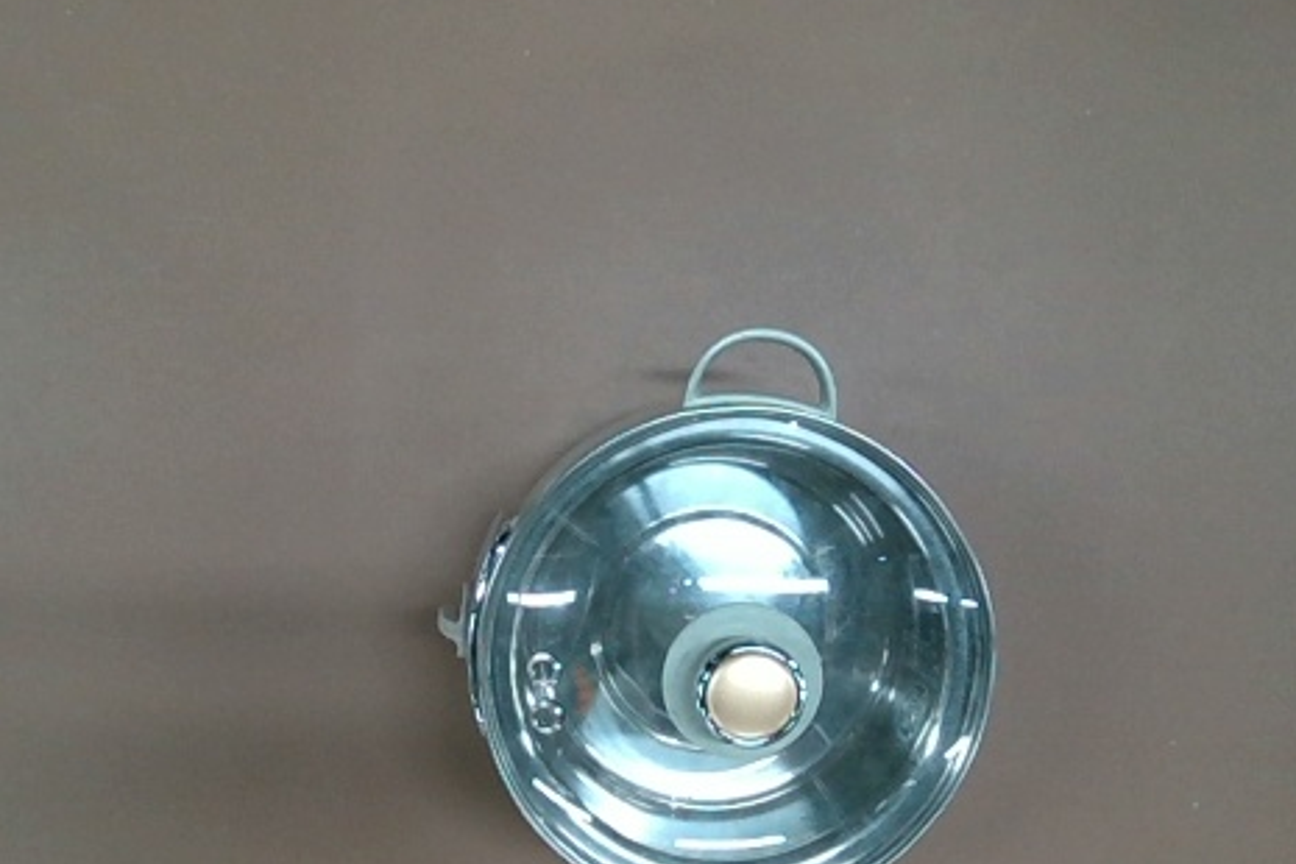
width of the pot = 24.2 cm
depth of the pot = 45.6 cm
